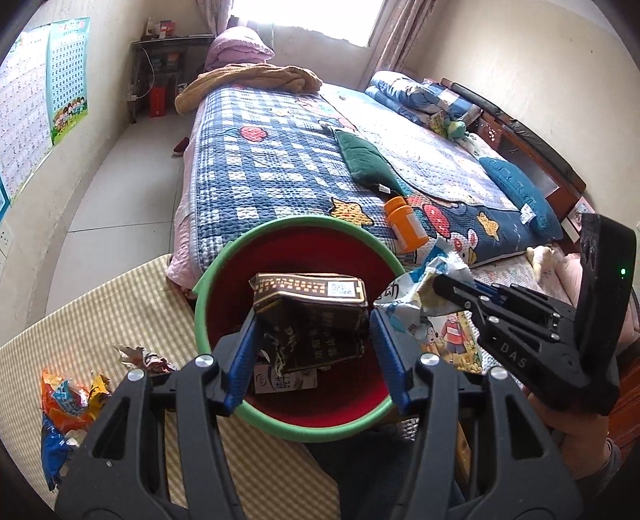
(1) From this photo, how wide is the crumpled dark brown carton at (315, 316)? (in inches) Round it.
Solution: Probably around 2 in.
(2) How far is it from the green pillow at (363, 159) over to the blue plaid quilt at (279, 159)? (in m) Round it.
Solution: ~0.23 m
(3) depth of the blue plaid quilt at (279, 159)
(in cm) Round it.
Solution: The blue plaid quilt at (279, 159) sits about 55 cm away.
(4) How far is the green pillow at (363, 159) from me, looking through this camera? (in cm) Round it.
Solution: The depth is 63 cm.
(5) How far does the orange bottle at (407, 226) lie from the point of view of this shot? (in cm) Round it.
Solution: I'd estimate 47 cm.
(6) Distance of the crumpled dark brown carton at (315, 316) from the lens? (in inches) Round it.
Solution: 4 in or so.
